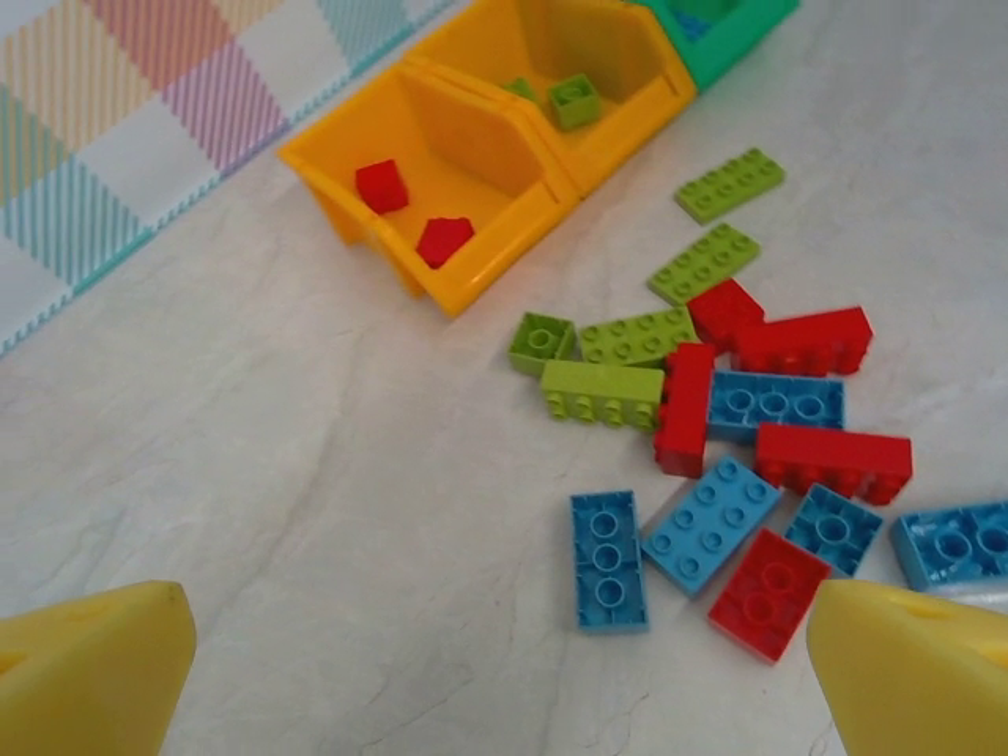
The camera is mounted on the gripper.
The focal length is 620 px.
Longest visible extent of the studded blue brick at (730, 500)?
It measures roughly 6.4 cm.
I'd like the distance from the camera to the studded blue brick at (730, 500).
About 29.1 cm.
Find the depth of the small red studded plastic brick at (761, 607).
Roughly 26.2 cm from the viewpoint.
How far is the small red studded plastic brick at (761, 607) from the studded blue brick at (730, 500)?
I'd say 4.9 cm.
